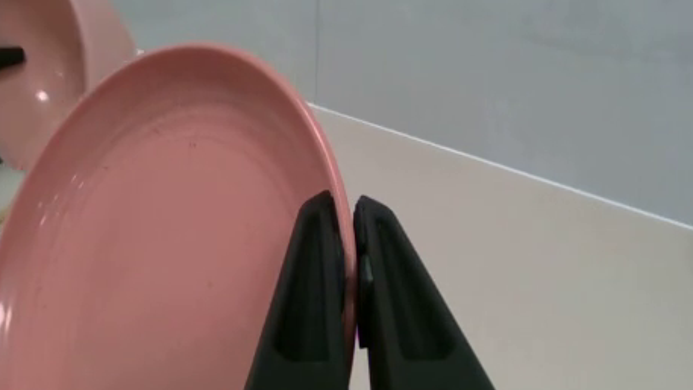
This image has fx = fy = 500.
Could you work out the distance between the spot at (598, 249) and the plate at (155, 255) (inches)? No need to be exact.
19in or so.

What's the depth of the plate at (155, 255) in this frame (inches)? No need to be exact.
Somewhere near 6in.

Please compare the spot at (617, 258) and the spot at (210, 242) and say which is nearer to the camera.
I'd say the spot at (210, 242).

What's the camera depth reading for the spot at (598, 249) (inches)? No need to be exact.
It's about 20in away.

What distance is the spot at (134, 140) from the camera at (inches)? No need to be exact.
It's roughly 7in from the lens.

Let me know the depth of the spot at (272, 100). (in inches) No need to be exact.
Roughly 6in from the viewpoint.

